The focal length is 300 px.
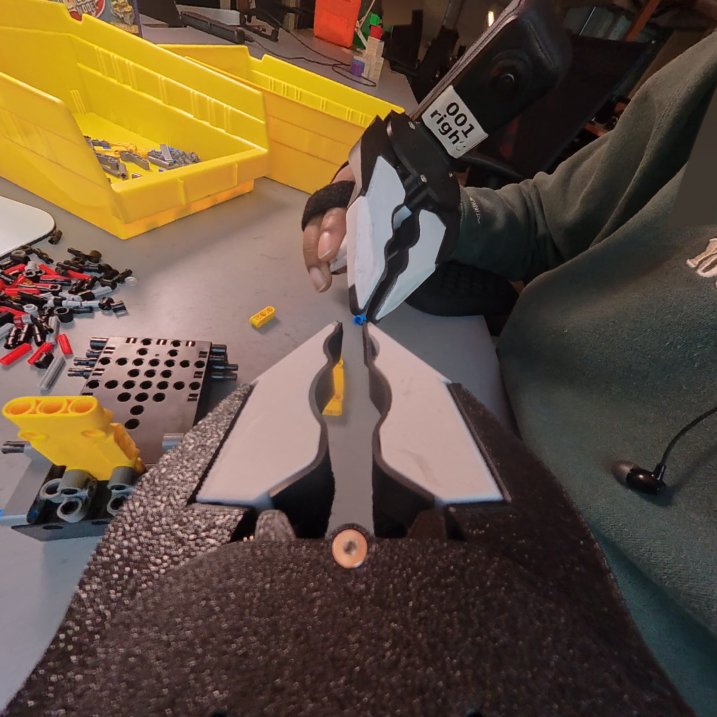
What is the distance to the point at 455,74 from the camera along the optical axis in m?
0.181

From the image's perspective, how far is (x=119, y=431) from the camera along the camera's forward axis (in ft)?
0.377

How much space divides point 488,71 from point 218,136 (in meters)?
0.337

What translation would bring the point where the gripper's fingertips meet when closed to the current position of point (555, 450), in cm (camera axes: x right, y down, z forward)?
(13.0, 7.5, 4.6)

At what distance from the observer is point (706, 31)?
159.36 inches

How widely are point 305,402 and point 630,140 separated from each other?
14.48 inches

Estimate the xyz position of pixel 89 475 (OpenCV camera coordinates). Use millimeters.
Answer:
(-112, 49, 125)

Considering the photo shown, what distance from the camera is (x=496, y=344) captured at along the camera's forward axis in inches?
12.66

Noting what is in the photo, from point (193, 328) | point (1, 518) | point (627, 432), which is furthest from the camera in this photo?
point (193, 328)

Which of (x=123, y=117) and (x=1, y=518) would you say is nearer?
(x=1, y=518)

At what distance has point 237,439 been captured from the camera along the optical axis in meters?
0.077

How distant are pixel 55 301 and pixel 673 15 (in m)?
7.664

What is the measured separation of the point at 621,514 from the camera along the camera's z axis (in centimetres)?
15.8

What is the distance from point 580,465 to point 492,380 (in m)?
0.109

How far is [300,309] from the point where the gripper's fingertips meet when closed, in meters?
0.138

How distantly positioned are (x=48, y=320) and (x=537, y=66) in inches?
12.90

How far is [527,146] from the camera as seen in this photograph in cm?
101.2

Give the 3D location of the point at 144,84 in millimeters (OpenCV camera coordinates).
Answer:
(-261, -335, 368)

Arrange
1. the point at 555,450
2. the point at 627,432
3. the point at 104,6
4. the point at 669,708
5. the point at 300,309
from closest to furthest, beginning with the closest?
1. the point at 669,708
2. the point at 627,432
3. the point at 555,450
4. the point at 300,309
5. the point at 104,6

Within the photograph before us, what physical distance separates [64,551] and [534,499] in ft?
0.626

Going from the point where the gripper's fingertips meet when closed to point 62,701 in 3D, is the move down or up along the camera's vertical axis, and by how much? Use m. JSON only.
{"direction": "down", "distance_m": 0.058}

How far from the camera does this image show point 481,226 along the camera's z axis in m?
0.345

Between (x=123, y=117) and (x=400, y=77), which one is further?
(x=400, y=77)

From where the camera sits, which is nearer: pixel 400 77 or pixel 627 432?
pixel 627 432

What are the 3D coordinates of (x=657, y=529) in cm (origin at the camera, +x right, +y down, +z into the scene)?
(14.5, 8.3, 14.6)

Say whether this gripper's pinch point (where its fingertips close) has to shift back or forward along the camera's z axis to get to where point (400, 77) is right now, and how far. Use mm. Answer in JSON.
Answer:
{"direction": "forward", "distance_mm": 1097}

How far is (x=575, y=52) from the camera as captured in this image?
0.948 metres
